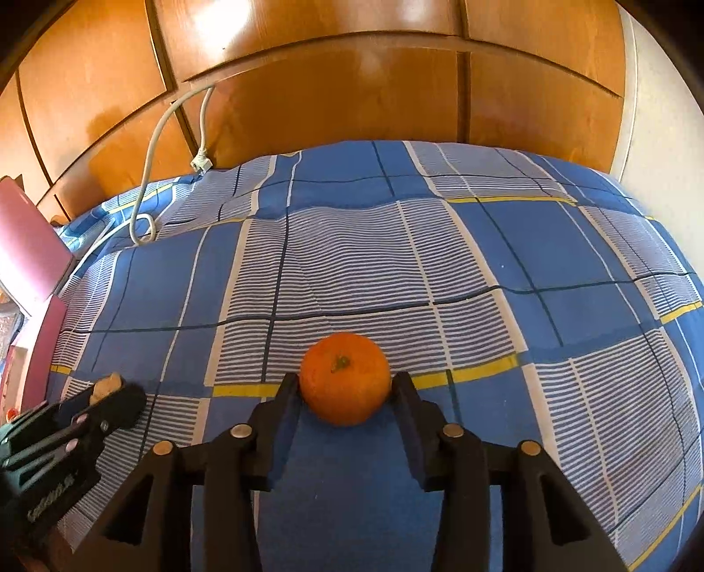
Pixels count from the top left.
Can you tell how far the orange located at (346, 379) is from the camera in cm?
10.2 centimeters

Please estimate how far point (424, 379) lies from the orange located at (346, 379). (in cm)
4.5 centimeters

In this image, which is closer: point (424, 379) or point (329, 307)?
Point (424, 379)

